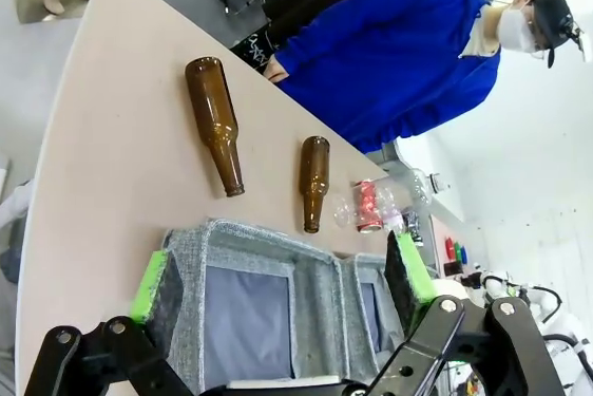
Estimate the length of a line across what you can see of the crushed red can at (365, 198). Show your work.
Real size ~ 12.8 cm
Endpoints: (363, 180), (370, 232)
Size in pixels = sqrt((370 - 363)**2 + (232 - 180)**2) = 52 px
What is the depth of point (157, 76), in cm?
49.2
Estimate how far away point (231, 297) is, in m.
0.47
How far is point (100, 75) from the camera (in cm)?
41.4
